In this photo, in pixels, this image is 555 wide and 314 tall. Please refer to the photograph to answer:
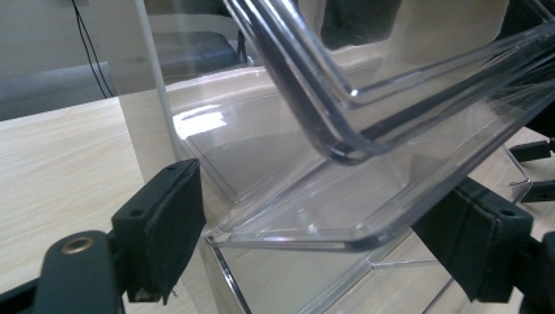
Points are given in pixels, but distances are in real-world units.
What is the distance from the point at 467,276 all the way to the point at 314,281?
17.7cm

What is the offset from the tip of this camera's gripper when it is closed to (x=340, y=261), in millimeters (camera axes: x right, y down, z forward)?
(46, 84, 135)

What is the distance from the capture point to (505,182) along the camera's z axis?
36.6 cm

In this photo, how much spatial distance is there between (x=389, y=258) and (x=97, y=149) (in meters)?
0.331

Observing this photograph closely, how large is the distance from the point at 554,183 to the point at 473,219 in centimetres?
34.3

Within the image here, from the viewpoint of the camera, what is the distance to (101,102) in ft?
1.289

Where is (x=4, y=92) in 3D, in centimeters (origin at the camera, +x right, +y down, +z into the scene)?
(-119.1, -28.4, 123.2)

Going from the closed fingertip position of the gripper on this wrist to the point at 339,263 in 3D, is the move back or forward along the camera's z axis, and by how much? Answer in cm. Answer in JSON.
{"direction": "forward", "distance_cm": 13.3}

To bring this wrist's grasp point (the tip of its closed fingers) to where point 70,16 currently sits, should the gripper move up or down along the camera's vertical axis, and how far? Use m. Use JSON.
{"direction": "up", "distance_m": 0.607}

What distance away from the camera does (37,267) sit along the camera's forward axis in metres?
0.221

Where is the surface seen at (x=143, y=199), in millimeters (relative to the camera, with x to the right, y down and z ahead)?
(-34, 11, 71)

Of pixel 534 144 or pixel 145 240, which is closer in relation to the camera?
pixel 145 240

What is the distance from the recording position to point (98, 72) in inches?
54.55

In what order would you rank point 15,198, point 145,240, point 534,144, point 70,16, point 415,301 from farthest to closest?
point 70,16
point 534,144
point 15,198
point 415,301
point 145,240

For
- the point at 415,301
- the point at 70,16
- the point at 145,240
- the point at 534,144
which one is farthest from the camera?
the point at 70,16

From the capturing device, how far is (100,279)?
5.2cm

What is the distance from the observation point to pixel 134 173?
303mm

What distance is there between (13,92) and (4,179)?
1341mm

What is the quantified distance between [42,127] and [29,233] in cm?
16.2

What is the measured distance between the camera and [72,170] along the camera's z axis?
11.70 inches

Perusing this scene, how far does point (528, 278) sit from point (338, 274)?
0.192 meters

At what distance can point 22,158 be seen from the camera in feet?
0.993

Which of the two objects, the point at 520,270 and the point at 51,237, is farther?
the point at 51,237

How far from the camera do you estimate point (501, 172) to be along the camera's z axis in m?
0.382

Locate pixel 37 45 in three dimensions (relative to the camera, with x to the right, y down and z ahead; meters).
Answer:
(-1.012, -0.473, 1.187)

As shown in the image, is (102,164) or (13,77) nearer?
(102,164)

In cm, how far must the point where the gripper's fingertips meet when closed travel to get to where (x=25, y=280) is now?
23.9
